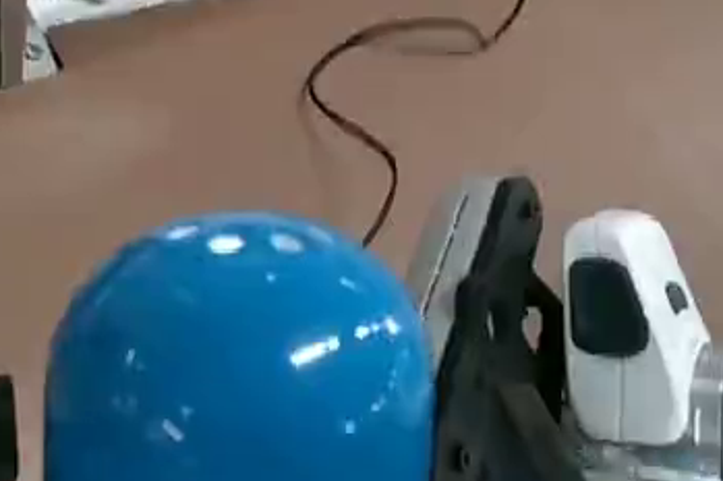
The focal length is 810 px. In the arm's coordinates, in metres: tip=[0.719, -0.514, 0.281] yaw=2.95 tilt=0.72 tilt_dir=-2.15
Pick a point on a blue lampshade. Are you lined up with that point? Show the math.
Blue lampshade: at (237, 432)
Spot straight below the gripper: (257, 390)
Error right in the image ≈ -0.013 m
Error up in the image ≈ -0.015 m
Image right, in the arm's axes = (cos(yaw), sin(yaw)) = (cos(2.95), sin(2.95)) = (-0.982, 0.190)
Image up, in the arm's axes = (-sin(yaw), cos(yaw)) = (-0.190, -0.982)
Move = error right * image right + error up * image up = -0.013 * (-0.982, 0.190) + (-0.015) * (-0.190, -0.982) = (0.016, 0.012) m
New position = tip + move = (0.719, -0.514) + (0.016, 0.012) = (0.735, -0.502) m
Length of the move = sqrt(0.016^2 + 0.012^2) = 0.02000 m
Lined up (within 0.02 m)? 0.02000 >= 0.02, so no
